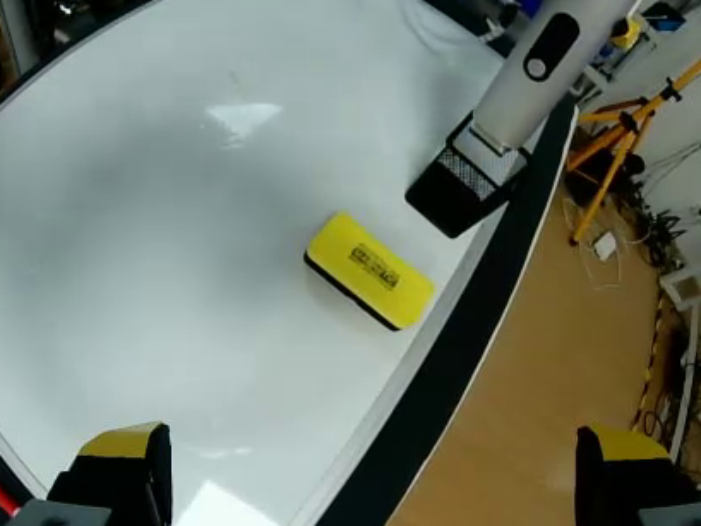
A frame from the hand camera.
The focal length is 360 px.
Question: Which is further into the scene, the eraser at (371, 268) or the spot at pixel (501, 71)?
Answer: The eraser at (371, 268).

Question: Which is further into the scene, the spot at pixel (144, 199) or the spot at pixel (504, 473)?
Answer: The spot at pixel (504, 473).

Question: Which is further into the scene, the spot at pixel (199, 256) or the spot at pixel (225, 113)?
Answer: The spot at pixel (225, 113).

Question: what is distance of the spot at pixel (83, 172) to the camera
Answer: Approx. 28.0 cm.

